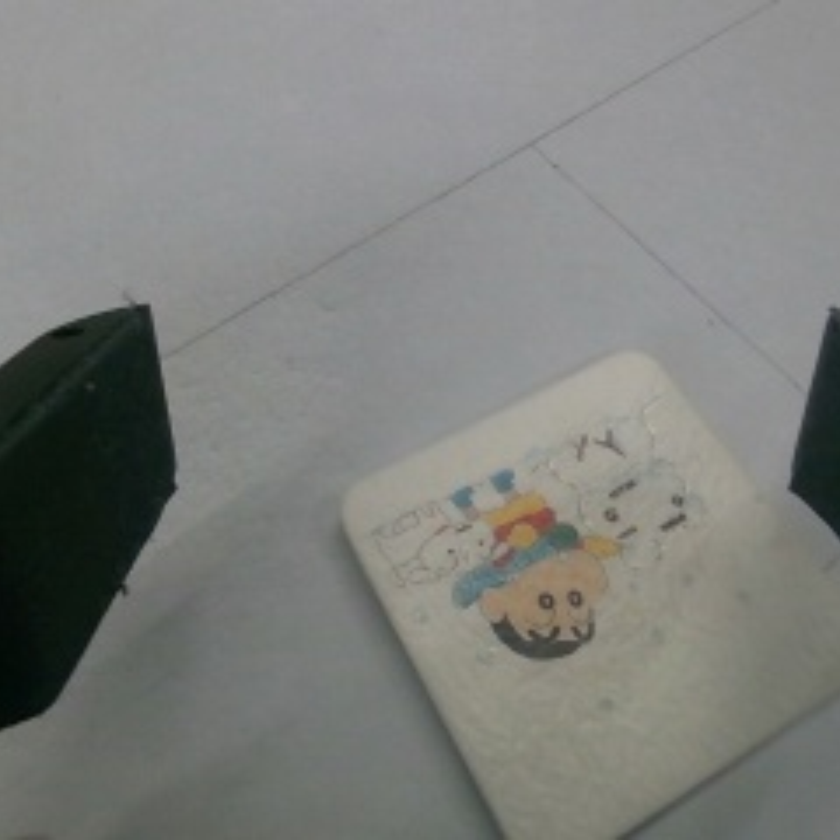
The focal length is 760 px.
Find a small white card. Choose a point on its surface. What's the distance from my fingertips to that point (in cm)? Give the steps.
Where the fingertips would meet: at (467, 387), depth: about 10.8 cm
Small white card: at (628, 631), depth: about 10.7 cm
Forward = object depth - fingertip depth = 10.7 - 10.8 = -0.1 cm
Right of the fingertips: about 2.3 cm
Down from the fingertips: about 3.4 cm
Distance = sqrt(forward^2 + right^2 + down^2) = sqrt((-0.1)^2 + 2.3^2 + 3.4^2) = 4.1 cm
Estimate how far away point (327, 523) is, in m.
0.119
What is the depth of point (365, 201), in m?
0.147
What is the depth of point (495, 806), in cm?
9.7
